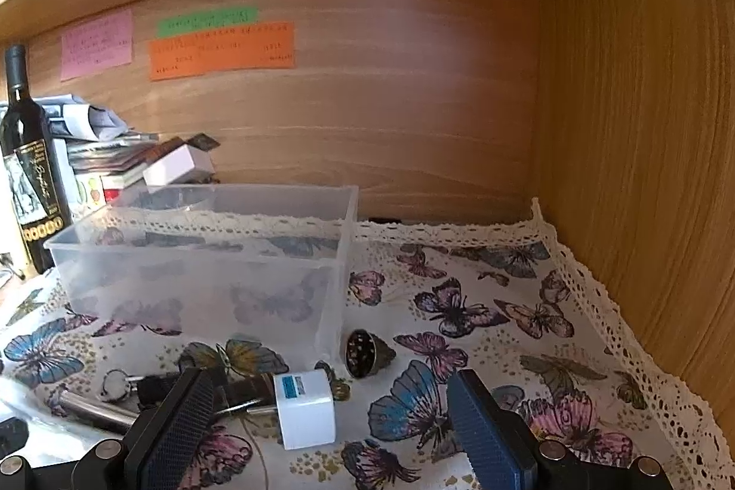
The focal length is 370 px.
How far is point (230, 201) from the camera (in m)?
0.387
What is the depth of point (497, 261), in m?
0.371
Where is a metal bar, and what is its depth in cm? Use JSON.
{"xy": [98, 412], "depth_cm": 18.7}
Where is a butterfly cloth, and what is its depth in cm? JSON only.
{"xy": [488, 364], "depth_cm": 24.0}
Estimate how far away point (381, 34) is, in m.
0.371
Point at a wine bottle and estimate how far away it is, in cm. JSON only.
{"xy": [30, 166], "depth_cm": 29.8}
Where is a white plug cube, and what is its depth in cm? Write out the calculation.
Location: (305, 409)
Opposite edges: (276, 411), (334, 403)
Size in the image = √((334 − 276)² + (411 − 403)²) = 59 px
True size ≈ 2.9 cm
Distance from the camera = focal length × true size / size in the image = 370 × 2.9 / 59 = 18.2 cm
